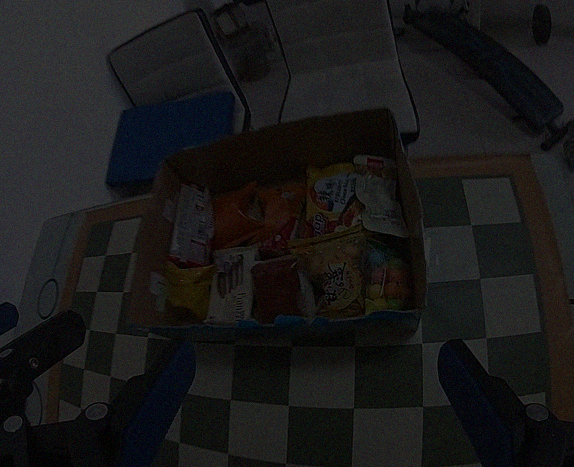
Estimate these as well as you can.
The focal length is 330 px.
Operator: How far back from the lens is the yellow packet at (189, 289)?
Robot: That's 436mm.
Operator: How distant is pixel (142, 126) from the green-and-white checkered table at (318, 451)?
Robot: About 1134mm.
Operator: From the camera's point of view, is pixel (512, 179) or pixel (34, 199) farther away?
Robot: Pixel (34, 199) is more distant.
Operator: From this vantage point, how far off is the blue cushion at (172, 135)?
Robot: It's 1053mm away.
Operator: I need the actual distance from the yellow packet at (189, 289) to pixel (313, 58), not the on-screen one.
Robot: Straight line: 1049mm.
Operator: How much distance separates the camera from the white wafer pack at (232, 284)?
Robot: 442mm.
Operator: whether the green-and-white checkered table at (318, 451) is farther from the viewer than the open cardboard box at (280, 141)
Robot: Nope
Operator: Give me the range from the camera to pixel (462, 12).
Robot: I'd estimate 1555mm.
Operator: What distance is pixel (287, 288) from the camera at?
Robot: Pixel (287, 288) sits about 388mm away.
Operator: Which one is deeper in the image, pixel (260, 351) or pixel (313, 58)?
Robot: Pixel (313, 58).
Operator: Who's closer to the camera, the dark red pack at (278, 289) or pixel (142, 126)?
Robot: The dark red pack at (278, 289) is closest.
